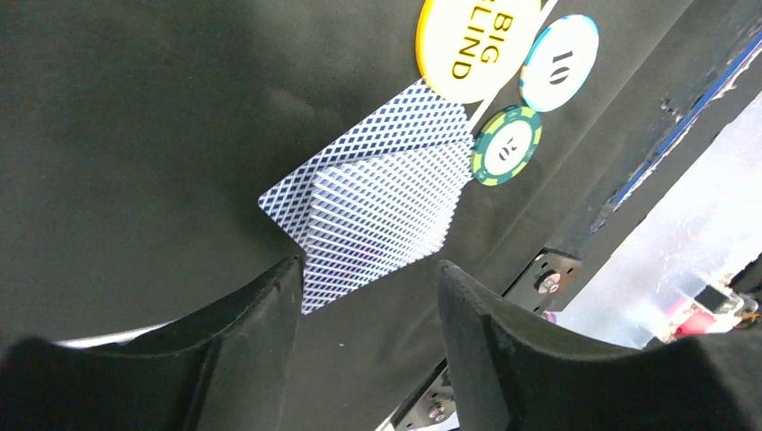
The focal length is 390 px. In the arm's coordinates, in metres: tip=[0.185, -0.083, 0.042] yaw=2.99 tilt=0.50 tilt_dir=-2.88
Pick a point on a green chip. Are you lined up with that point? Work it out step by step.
Green chip: at (506, 145)
Where the gripper would land: (344, 230)
Error right in the picture ≈ 0.083 m
Error up in the picture ≈ 0.021 m
Picture right, in the arm's axes = (cos(yaw), sin(yaw)) = (cos(2.99), sin(2.99)) = (-0.989, 0.151)
Picture up, in the arm's axes = (-sin(yaw), cos(yaw)) = (-0.151, -0.989)
Move = error right × picture right + error up × picture up = 0.083 × (-0.989, 0.151) + 0.021 × (-0.151, -0.989) = (-0.085, -0.008) m
Goal = tip + move = (0.185, -0.083) + (-0.085, -0.008) = (0.100, -0.091) m
Distance to move = √((-0.085)² + (-0.008)²) = 0.085 m
Lined up (within 0.02 m)? 0.085 ≥ 0.02, so no
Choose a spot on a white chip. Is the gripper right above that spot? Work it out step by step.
White chip: at (559, 63)
Where the gripper would land: (344, 230)
Error right in the picture ≈ 0.103 m
Error up in the picture ≈ 0.055 m
Picture right, in the arm's axes = (cos(yaw), sin(yaw)) = (cos(2.99), sin(2.99)) = (-0.989, 0.151)
Picture up, in the arm's axes = (-sin(yaw), cos(yaw)) = (-0.151, -0.989)
Move = error right × picture right + error up × picture up = 0.103 × (-0.989, 0.151) + 0.055 × (-0.151, -0.989) = (-0.110, -0.039) m
Goal = tip + move = (0.185, -0.083) + (-0.110, -0.039) = (0.075, -0.122) m
Distance to move = √((-0.110)² + (-0.039)²) = 0.117 m
Lined up (within 0.02 m)? 0.117 ≥ 0.02, so no
